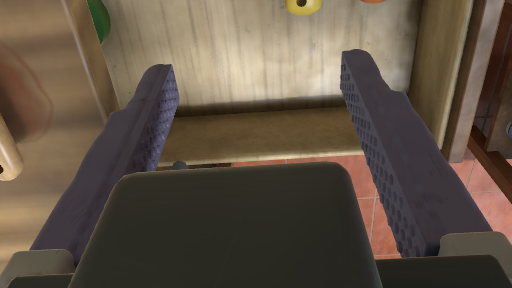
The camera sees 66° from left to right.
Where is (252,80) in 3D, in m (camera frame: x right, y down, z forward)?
(-0.004, -0.065, 0.401)

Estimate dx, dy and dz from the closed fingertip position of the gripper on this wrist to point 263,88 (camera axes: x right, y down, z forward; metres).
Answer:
(0.007, -0.028, 0.239)

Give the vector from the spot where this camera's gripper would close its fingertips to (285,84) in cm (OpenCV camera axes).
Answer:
(3.0, -3.2, 23.7)

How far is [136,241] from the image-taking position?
0.138ft

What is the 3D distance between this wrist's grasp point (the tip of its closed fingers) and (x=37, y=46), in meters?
0.167

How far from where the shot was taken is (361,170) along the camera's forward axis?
55.45 inches

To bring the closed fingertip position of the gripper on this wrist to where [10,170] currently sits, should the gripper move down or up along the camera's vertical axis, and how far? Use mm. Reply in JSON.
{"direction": "down", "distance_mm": 46}

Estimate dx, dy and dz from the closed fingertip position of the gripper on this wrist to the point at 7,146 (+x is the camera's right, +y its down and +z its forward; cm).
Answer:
(-15.9, 3.1, 8.4)

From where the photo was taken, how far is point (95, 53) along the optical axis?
26.8 centimetres

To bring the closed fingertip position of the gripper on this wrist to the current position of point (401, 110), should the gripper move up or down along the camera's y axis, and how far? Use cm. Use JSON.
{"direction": "down", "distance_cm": 1.9}

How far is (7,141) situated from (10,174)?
0.023 m

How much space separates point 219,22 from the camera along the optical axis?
36.8 centimetres

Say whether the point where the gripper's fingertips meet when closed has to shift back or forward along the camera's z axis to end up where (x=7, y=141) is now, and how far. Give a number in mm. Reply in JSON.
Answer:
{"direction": "forward", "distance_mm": 84}

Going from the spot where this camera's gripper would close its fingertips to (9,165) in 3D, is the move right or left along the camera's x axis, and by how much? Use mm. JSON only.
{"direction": "left", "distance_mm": 160}

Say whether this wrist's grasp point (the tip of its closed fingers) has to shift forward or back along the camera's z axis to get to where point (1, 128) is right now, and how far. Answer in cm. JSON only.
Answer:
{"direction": "forward", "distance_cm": 8.0}

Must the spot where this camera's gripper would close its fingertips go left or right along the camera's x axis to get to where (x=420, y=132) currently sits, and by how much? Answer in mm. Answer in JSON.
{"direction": "right", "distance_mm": 44}

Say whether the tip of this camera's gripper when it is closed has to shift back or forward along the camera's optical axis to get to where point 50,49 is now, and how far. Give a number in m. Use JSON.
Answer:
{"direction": "forward", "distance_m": 0.085}

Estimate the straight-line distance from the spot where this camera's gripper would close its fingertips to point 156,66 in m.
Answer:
0.042
